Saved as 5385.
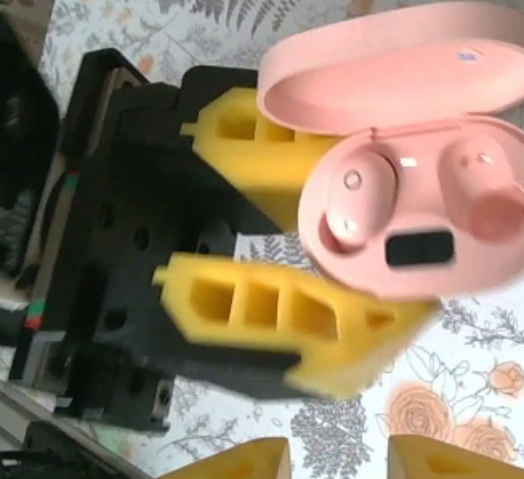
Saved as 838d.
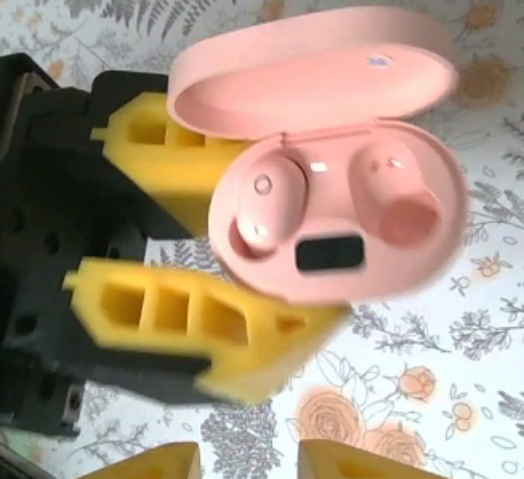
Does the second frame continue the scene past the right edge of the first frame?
yes

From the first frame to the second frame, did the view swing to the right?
yes

